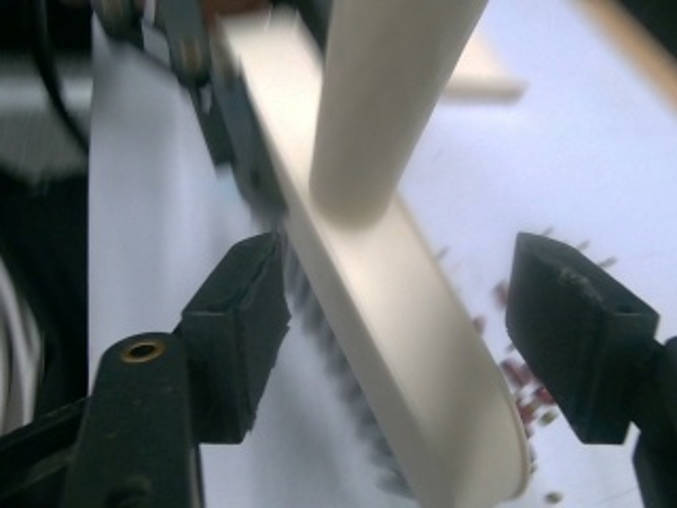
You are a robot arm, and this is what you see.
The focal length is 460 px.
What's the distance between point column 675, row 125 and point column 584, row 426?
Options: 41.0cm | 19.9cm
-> 41.0cm
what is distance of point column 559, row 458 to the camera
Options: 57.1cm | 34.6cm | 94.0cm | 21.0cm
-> 21.0cm
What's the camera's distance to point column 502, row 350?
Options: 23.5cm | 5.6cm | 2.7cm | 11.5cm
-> 23.5cm
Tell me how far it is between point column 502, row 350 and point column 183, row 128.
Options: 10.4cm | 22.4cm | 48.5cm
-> 22.4cm
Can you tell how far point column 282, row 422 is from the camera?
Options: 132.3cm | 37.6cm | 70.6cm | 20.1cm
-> 20.1cm
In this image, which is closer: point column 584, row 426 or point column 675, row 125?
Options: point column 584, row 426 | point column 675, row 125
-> point column 584, row 426
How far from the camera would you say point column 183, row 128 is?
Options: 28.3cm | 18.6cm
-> 28.3cm
